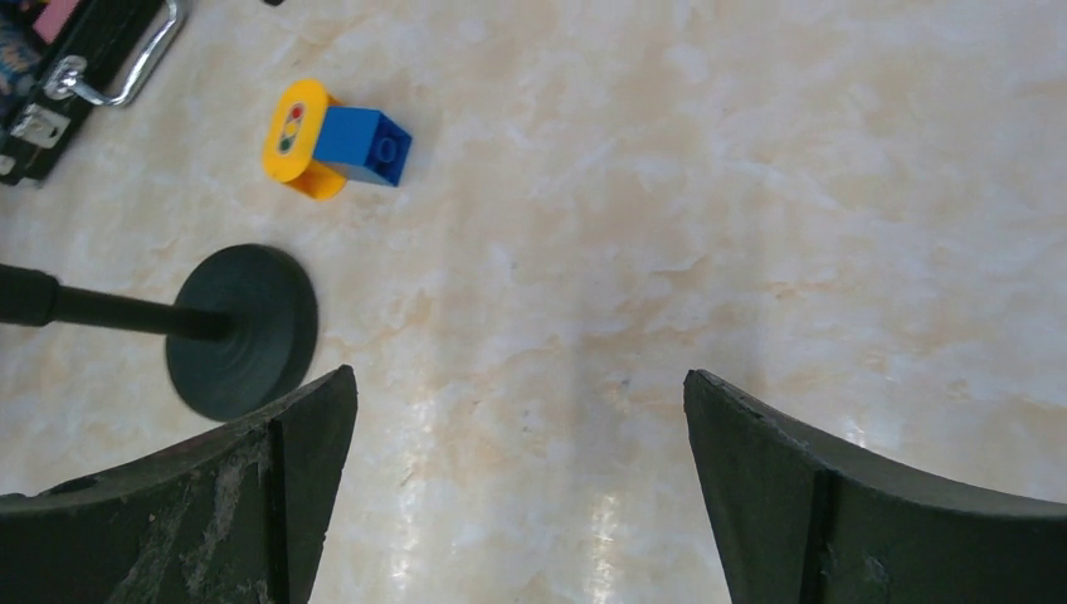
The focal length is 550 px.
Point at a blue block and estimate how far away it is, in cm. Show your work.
Position in the image: (365, 144)
Opposite edges: (320, 132), (406, 157)
Apparent size = sqrt((406 - 320)^2 + (157 - 132)^2) = 90 px
Actual size: about 4.8 cm
Depth = focal length * actual size / apparent size = 550 * 4.8 / 90 = 29.3 cm
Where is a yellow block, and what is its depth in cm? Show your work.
Position in the image: (291, 164)
Opposite edges: (296, 81), (305, 194)
Apparent size = sqrt((305 - 296)^2 + (194 - 81)^2) = 113 px
Actual size: about 6.5 cm
Depth = focal length * actual size / apparent size = 550 * 6.5 / 113 = 31.6 cm
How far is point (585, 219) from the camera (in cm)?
27.3
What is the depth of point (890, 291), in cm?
22.2
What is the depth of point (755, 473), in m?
0.103
